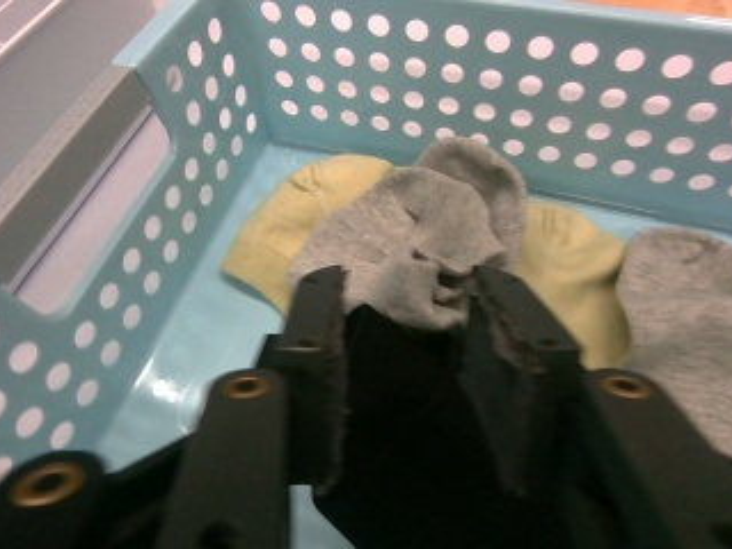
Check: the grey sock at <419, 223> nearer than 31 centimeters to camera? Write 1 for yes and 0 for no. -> 1
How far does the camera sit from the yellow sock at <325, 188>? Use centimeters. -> 20.8 centimeters
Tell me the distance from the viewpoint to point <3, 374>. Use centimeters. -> 13.7 centimeters
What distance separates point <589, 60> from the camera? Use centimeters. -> 17.3 centimeters
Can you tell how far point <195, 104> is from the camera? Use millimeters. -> 192 millimeters
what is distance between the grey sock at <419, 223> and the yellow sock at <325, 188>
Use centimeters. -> 4.6 centimeters
